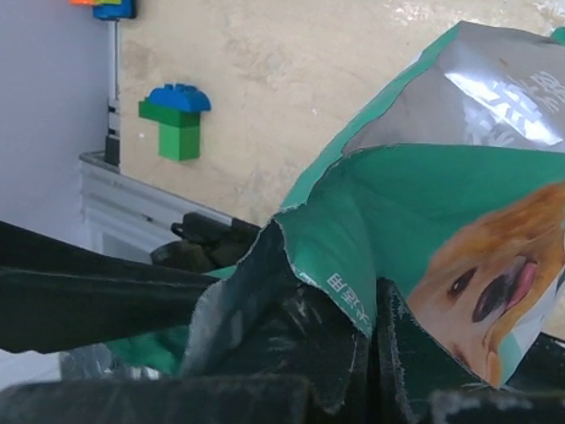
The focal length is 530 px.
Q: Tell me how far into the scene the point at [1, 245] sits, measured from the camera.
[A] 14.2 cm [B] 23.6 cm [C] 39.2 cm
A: A
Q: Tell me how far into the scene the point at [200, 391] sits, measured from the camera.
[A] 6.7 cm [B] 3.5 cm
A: B
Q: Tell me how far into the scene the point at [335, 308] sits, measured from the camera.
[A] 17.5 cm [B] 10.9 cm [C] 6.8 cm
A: B
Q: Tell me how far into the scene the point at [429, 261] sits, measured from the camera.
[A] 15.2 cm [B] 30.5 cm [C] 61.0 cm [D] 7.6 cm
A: A
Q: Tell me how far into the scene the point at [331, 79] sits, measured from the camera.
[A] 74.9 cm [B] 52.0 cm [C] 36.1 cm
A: B
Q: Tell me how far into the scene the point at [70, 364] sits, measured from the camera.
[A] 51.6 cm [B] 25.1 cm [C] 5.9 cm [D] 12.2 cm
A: A
